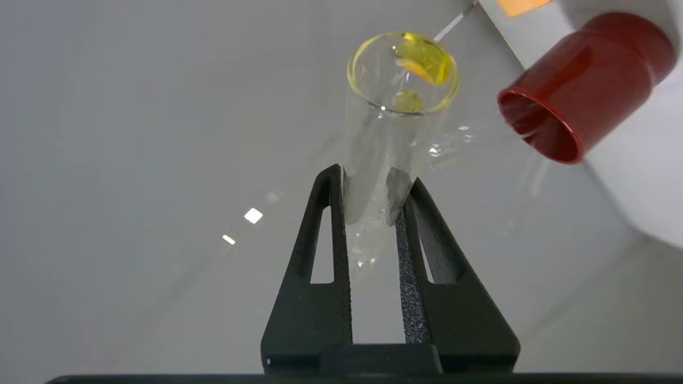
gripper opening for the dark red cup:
7.4 centimetres
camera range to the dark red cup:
23.7 centimetres
